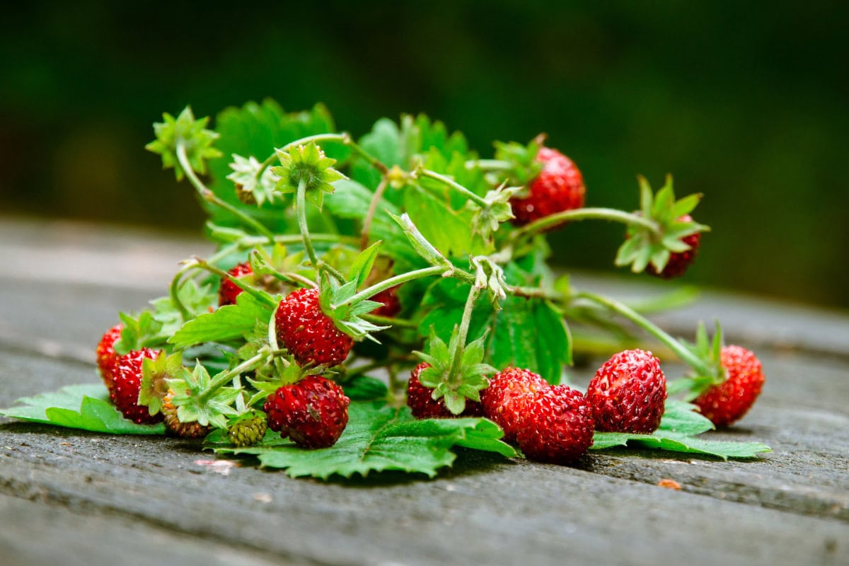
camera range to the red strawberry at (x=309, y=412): 9 inches.
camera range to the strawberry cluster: 12 inches.
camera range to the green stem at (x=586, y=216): 11 inches.
